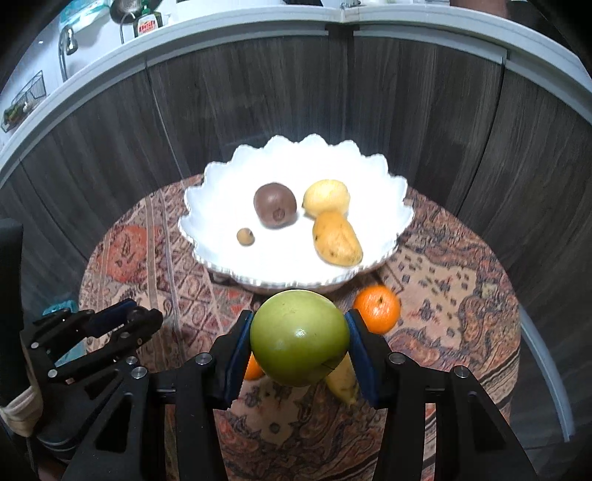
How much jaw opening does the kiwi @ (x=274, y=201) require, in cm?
around 5.2 cm
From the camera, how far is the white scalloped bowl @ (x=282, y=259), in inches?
around 10.7 in
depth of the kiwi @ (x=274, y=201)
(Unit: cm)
around 27.5 cm
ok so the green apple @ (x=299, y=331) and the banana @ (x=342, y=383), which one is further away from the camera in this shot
the banana
